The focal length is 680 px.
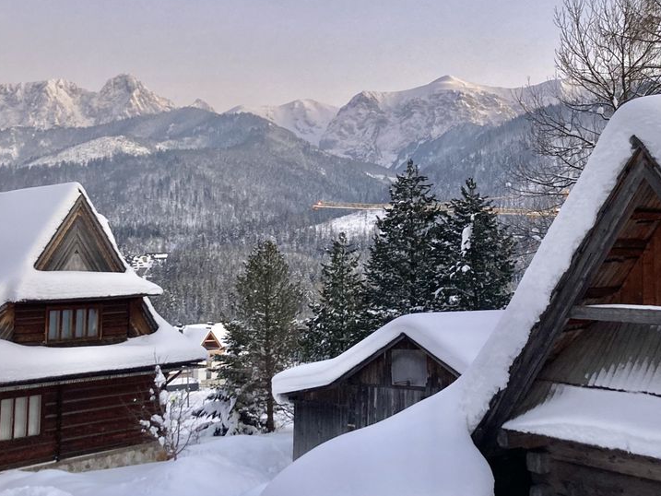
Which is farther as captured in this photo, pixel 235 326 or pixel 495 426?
pixel 235 326

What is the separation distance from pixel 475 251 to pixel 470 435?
23.5 m

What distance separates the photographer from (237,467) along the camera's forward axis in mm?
21509

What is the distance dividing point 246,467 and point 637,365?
17.9 m

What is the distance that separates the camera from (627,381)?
5987 mm

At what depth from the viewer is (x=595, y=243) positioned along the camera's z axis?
18.5ft

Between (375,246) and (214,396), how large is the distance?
11.3 meters

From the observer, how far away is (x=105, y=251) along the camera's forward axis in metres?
26.8

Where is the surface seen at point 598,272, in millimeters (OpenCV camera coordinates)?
(2413, 227, 5855)

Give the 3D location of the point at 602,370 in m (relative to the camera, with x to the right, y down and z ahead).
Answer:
(2.58, 1.16, 6.25)

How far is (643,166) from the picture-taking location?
205 inches

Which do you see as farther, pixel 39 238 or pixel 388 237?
pixel 388 237

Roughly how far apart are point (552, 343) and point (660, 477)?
1.38 m

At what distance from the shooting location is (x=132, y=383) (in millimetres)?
26623

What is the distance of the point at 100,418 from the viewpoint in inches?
1007

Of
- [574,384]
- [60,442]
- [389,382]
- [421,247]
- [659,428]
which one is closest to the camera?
[659,428]

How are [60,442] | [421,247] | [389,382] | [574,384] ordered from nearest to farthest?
[574,384]
[389,382]
[60,442]
[421,247]

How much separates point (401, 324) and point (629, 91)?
8.93 meters

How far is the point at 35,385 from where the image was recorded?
23278 mm

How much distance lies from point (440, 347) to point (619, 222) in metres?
12.9

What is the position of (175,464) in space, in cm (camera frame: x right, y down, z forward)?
(-421, 598, 2034)

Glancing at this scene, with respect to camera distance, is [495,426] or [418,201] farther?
[418,201]

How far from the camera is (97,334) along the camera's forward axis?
26.1 m
